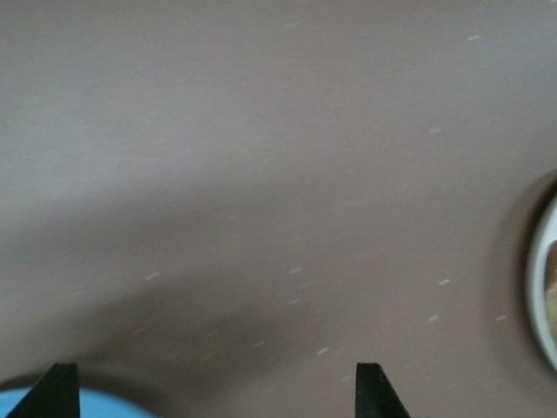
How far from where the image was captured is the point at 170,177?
28.4 centimetres

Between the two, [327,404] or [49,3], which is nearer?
[49,3]

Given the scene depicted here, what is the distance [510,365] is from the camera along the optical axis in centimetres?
37.0

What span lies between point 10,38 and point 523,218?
0.37m

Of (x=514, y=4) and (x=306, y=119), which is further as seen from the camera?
(x=514, y=4)

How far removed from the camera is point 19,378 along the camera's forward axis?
0.26 metres

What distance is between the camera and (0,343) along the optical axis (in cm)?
26.0

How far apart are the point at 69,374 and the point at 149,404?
0.536ft

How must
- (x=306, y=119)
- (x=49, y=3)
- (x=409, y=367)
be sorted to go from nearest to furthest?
(x=49, y=3), (x=306, y=119), (x=409, y=367)

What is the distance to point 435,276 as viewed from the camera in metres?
0.34

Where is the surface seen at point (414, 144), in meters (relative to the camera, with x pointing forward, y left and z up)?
(0.334, -0.095, 0.045)

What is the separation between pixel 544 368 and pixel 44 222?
1.244 ft

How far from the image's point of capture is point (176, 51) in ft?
0.92

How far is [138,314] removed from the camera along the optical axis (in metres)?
0.28

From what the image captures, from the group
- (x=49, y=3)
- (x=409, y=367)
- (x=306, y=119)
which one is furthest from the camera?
(x=409, y=367)

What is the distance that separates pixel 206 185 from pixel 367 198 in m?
0.11

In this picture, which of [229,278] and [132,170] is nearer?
[132,170]

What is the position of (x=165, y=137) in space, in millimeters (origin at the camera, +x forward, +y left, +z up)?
(282, 69, 44)

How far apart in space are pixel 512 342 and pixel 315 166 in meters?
0.21

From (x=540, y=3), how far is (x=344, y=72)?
172mm

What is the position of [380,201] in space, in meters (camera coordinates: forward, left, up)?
(0.329, -0.070, 0.005)

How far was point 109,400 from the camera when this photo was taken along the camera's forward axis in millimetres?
257

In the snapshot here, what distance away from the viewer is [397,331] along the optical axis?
0.34 meters
